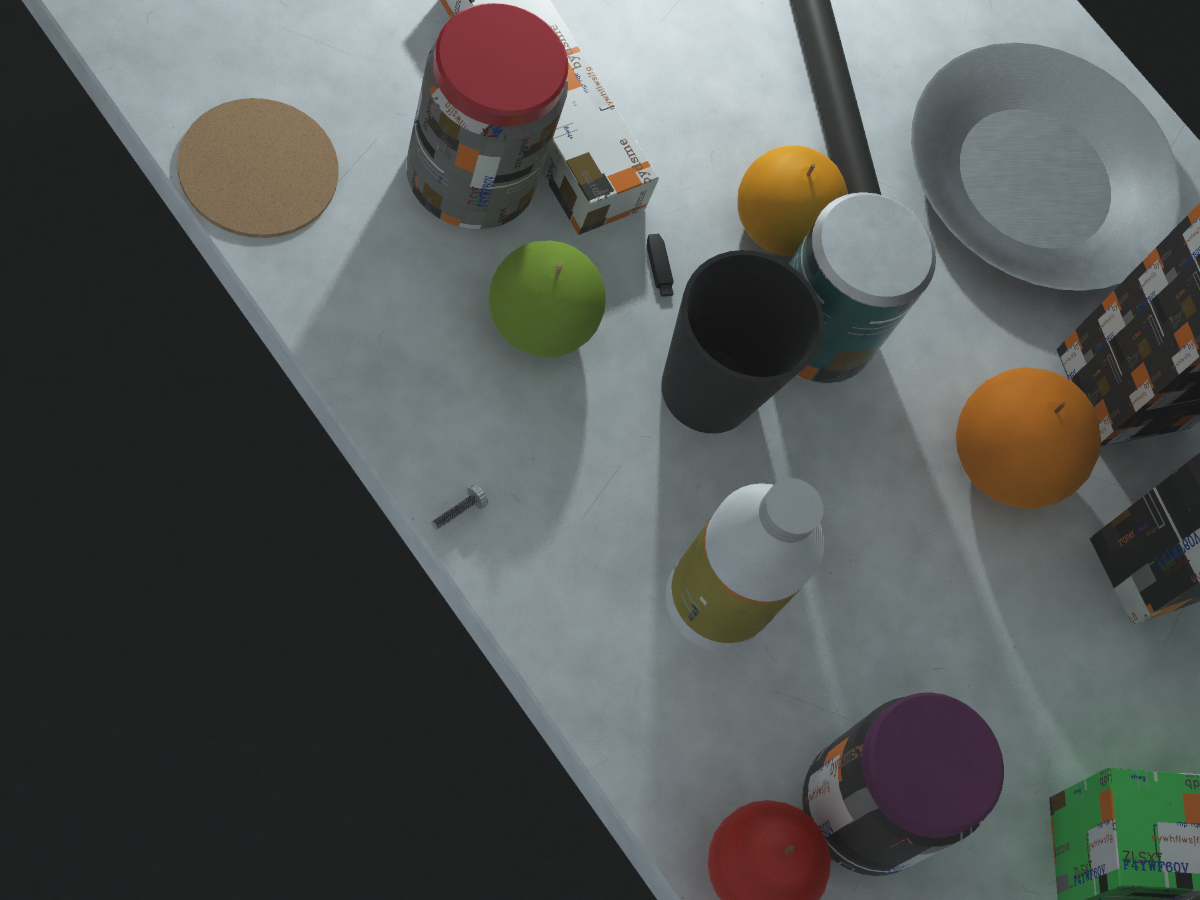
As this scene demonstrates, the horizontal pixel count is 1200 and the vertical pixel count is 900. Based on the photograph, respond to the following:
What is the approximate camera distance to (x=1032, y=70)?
4.019ft

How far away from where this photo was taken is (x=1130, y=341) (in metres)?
1.078

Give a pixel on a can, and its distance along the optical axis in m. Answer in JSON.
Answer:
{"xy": [862, 278], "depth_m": 1.015}

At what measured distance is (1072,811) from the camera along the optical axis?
1.003 m

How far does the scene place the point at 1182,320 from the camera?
40.41 inches

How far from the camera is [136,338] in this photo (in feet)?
6.020

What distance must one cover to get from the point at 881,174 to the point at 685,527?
0.293m

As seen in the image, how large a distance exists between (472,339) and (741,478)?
180 millimetres

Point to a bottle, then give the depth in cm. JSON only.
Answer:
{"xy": [747, 563], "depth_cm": 92.8}

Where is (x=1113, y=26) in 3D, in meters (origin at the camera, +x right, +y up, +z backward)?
(0.646, 0.533, -2.276)

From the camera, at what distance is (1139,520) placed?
1.054 metres

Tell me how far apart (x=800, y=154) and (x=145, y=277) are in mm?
964

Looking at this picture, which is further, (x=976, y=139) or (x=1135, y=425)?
(x=976, y=139)

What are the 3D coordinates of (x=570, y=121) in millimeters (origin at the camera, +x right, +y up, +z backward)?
(-18, 200, -1103)

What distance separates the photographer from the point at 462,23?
1.008 meters

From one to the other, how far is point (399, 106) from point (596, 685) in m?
0.386

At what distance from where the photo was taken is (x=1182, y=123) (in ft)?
4.115

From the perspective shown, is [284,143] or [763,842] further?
[284,143]

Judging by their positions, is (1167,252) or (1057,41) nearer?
(1167,252)
